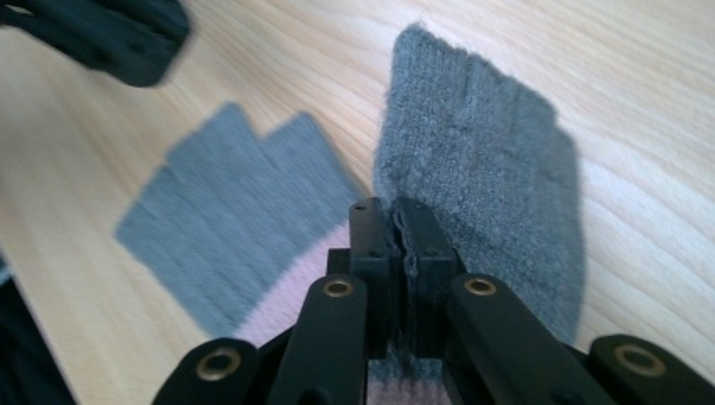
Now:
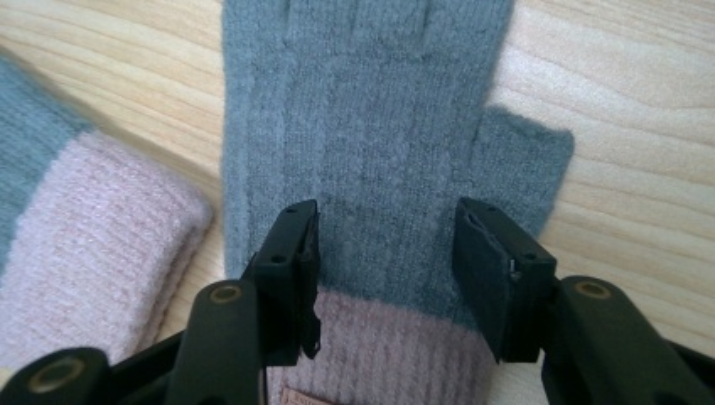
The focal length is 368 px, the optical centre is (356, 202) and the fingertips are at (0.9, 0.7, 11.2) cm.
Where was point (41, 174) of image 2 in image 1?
[312, 245]
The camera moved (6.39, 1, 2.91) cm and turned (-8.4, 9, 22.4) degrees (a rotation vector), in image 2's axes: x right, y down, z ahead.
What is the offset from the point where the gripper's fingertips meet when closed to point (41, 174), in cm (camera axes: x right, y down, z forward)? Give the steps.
In image 1: (312, 245)
Lens distortion: small
With the camera's turn undone = (312, 245) rotated by (8.4, -9, -22.4) degrees = (264, 218)
Disparity in x = 264 − 41 = 223 px
Pixels from centre = 264 − 356 = -92 px
Depth = (focal length × move right − pixels from centre × move ahead) / disparity = (368 × 6.39 − (-92) × 2.91) / 223 = (2351.52 − (-267.72)) / 223 = 2619.24 / 223 = 11.7 cm
Right of the camera ≈ -10.2 cm
Down from the camera ≈ -0.9 cm
From the fingertips = (right, down, depth) − fingertips = (-10.2, -0.9, 11.7) − (0.9, 0.7, 11.2) = (-11.1, -1.6, 0.5) cm
Is that point where the fingertips would close? no
